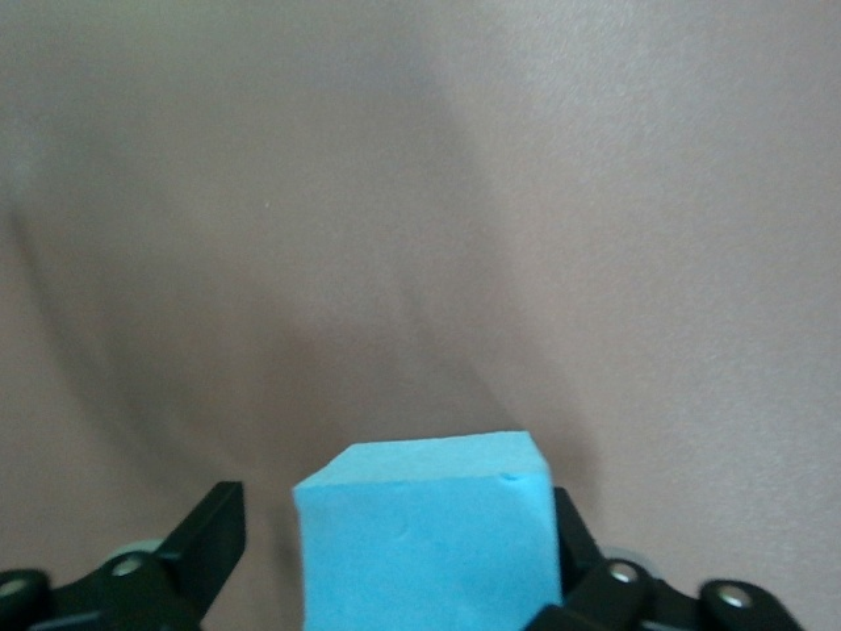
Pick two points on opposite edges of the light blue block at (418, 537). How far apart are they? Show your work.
True size ≈ 6.0 cm
Edge pixels: (302, 547), (555, 527)
Apparent size = √((555 - 302)² + (547 - 527)²) = 254 px
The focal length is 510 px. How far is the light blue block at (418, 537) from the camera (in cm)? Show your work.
Distance = focal length · true size / apparent size = 510 · 6.0 / 254 = 12.0 cm
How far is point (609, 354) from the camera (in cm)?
16.1
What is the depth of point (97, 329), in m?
0.208
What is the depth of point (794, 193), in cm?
15.0
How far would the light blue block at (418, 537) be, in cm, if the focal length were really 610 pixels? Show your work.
Distance = focal length · true size / apparent size = 610 · 6.0 / 254 = 14.4 cm
